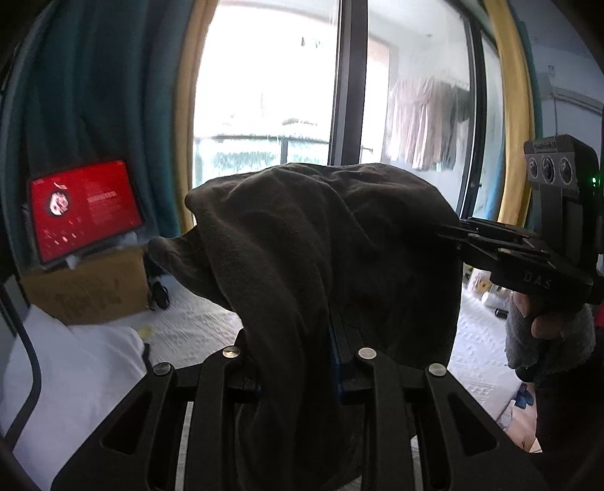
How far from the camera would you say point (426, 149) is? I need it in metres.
About 1.360 m.
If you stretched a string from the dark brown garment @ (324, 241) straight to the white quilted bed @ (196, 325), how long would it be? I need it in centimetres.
Roughly 34.6 cm.
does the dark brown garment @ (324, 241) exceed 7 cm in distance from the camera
Yes.
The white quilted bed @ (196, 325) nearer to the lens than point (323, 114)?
Yes.
